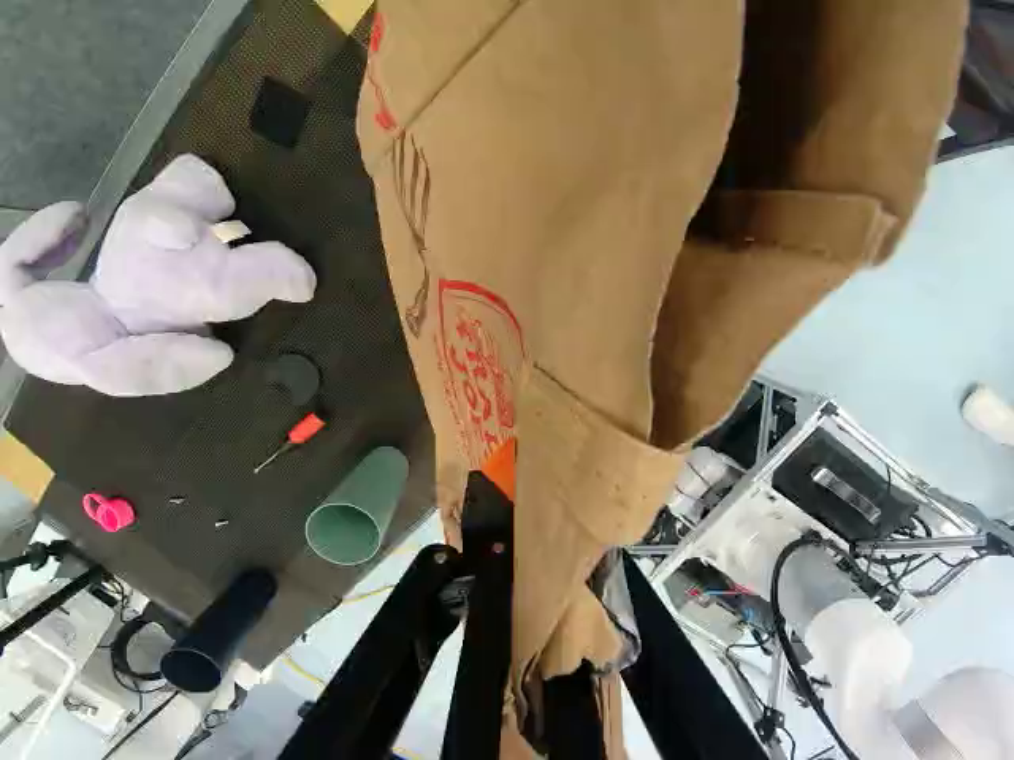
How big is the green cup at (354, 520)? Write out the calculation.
Physical size: about 16.1 cm
Opposite edges: (321, 556), (407, 465)
Size in pixels = sqrt((407 - 321)^2 + (556 - 465)^2) = 125 px
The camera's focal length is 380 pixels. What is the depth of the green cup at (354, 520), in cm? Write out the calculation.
Distance from the camera = focal length * physical size / size in pixels = 380 * 16.1 / 125 = 48.9 cm
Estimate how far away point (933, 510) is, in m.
0.717
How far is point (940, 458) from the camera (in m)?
1.247
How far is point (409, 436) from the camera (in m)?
0.589
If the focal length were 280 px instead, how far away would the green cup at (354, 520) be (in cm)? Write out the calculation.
Distance from the camera = focal length * physical size / size in pixels = 280 * 16.1 / 125 = 36.1 cm
